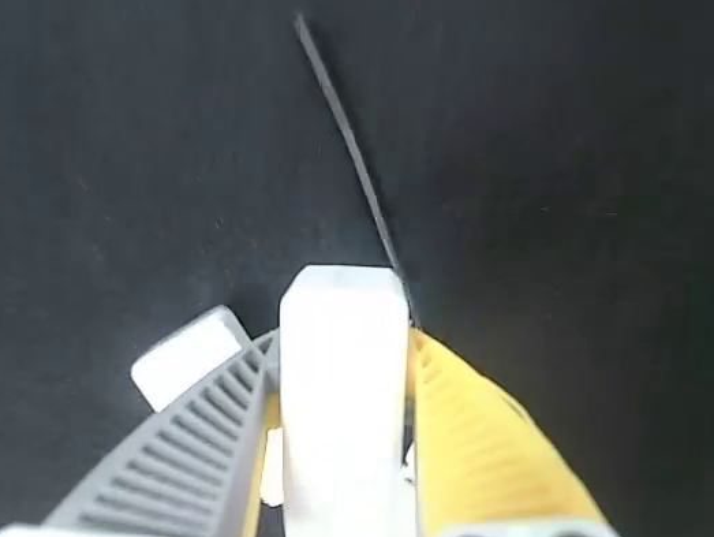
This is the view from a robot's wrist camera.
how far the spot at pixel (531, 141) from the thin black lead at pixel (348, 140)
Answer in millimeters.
About 53 mm.

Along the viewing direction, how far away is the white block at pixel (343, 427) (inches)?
About 4.4 in.

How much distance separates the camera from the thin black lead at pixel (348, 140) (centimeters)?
About 17.7 cm.

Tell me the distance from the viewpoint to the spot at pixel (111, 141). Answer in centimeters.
About 17.2 cm.

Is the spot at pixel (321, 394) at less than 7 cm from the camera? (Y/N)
N.

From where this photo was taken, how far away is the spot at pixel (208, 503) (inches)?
About 3.3 in.

